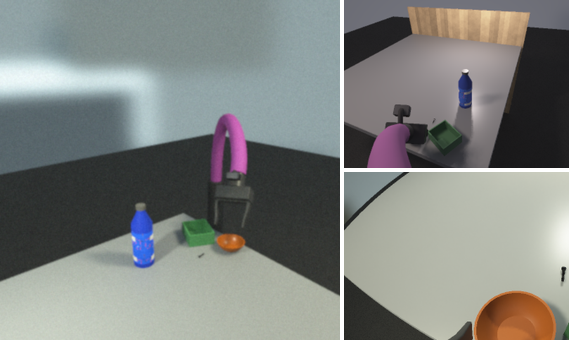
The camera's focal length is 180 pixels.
A straight line from the bolt seen at [563, 273] to the bowl seen at [514, 328] would be 11 cm long.
Out of the bolt seen at [563, 273] and the surface at [432, 215], closest to the camera is the bolt seen at [563, 273].
From the look of it, the bowl seen at [514, 328] is 20 cm from the camera.
